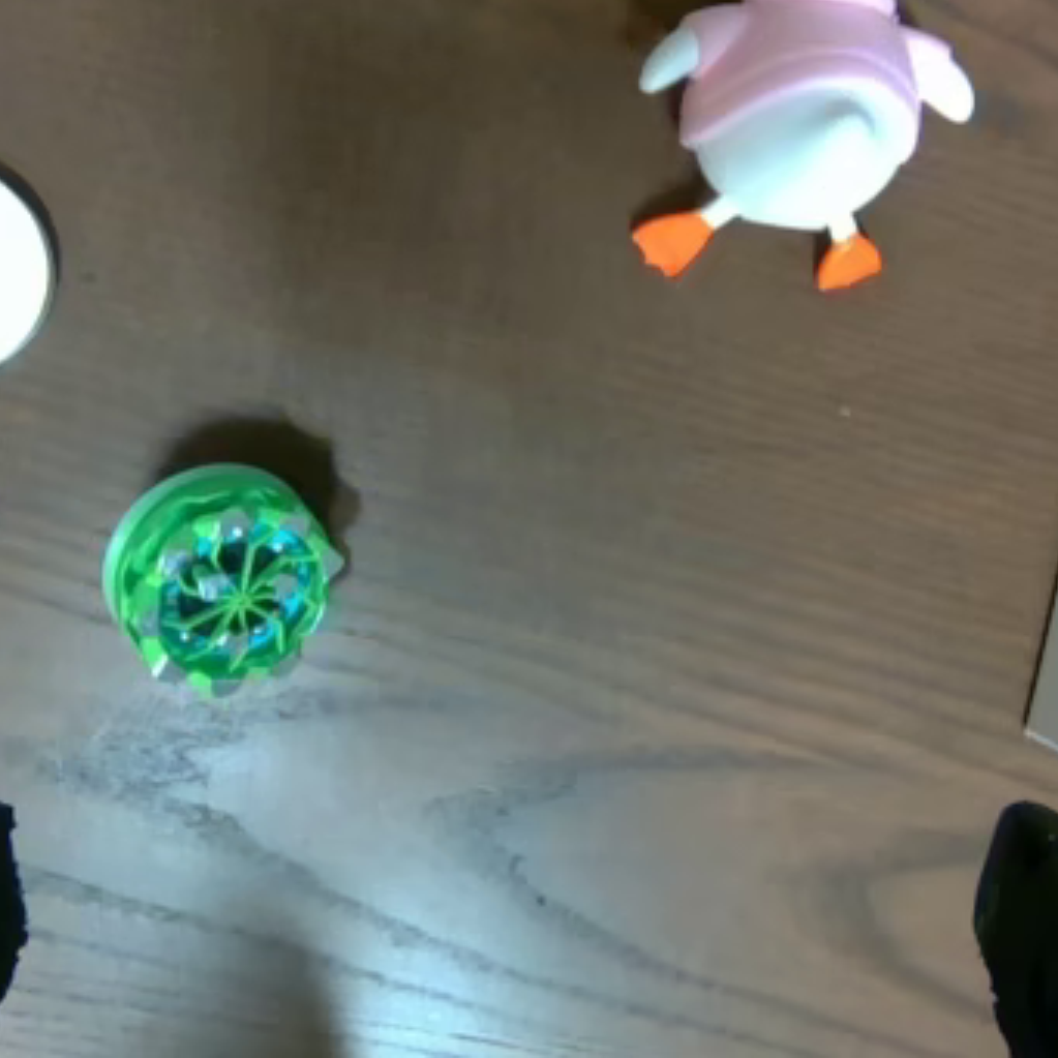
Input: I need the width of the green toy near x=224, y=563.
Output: around 49 mm
